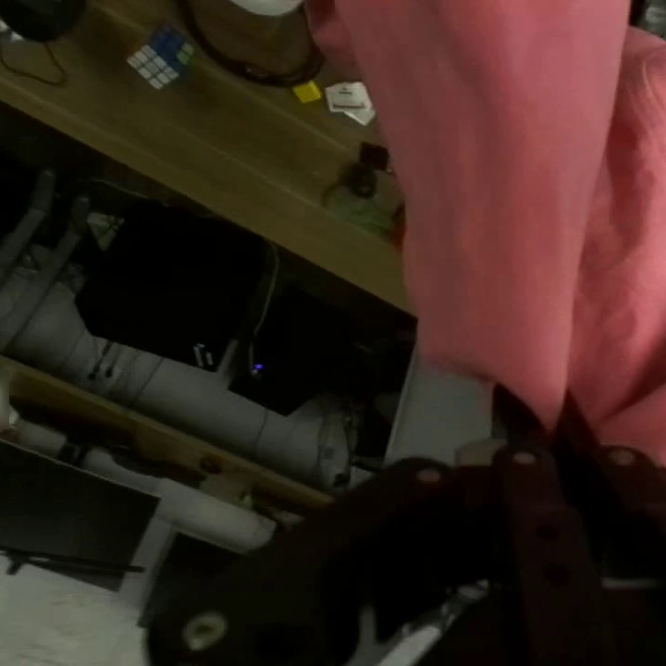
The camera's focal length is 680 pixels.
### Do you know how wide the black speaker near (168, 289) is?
52.2 centimetres, roughly.

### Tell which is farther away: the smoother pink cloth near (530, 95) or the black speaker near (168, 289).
Farther: the black speaker

